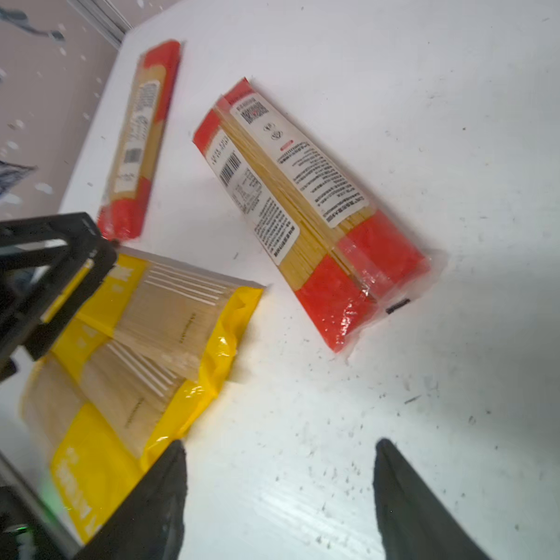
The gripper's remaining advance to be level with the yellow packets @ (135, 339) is 182 mm.
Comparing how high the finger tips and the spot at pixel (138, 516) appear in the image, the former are higher.
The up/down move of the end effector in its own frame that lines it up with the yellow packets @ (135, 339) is 99 mm down.
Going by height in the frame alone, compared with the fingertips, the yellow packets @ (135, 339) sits higher.
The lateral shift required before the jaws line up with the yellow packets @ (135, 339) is 137 mm left.
